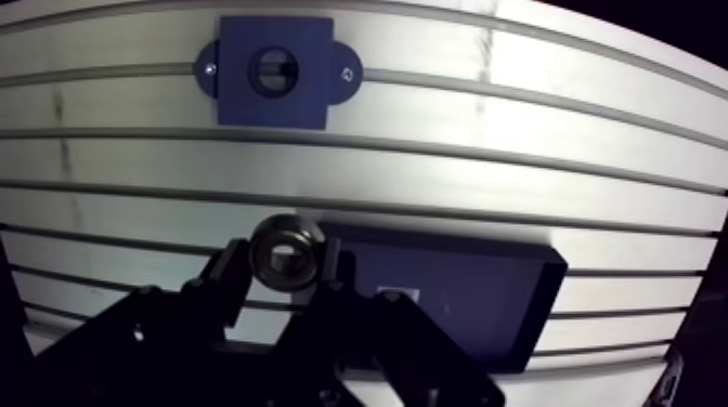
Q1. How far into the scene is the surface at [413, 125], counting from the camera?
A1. I'd say 0.295 meters.

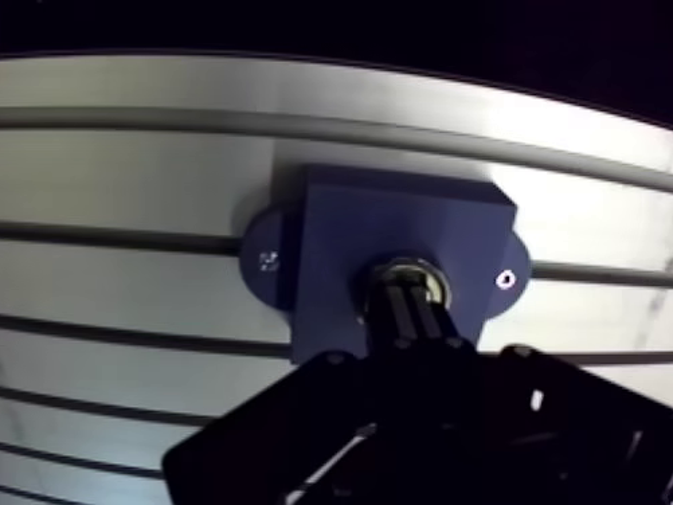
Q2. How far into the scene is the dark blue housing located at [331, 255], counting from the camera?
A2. I'd say 0.179 meters.

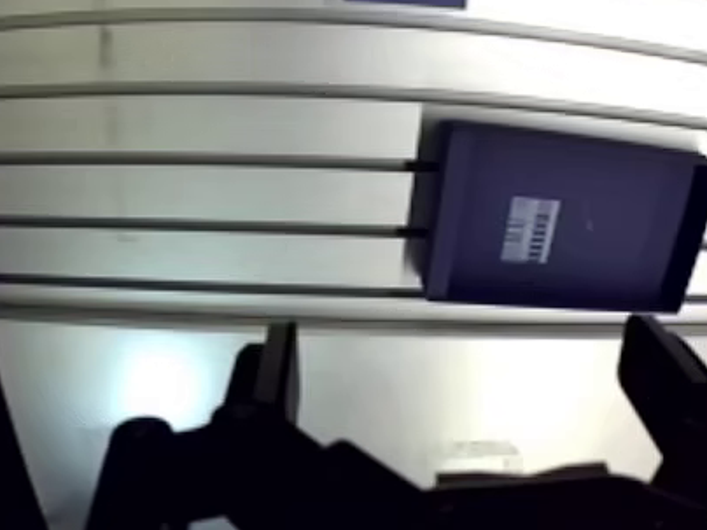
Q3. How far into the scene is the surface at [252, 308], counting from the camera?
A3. I'd say 0.504 meters.

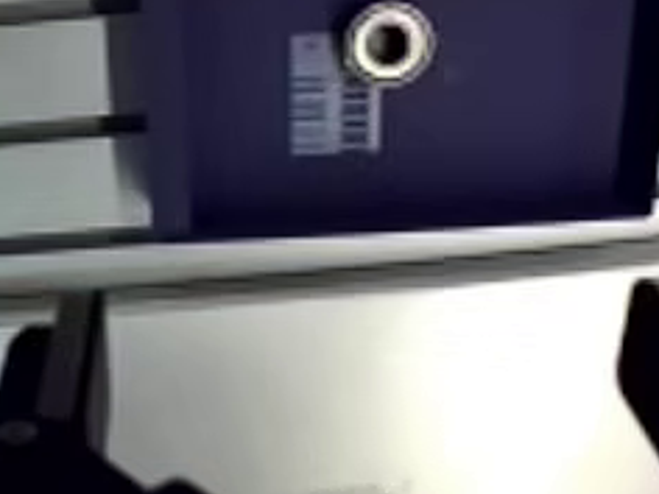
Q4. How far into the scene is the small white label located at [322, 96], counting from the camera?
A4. I'd say 0.422 meters.

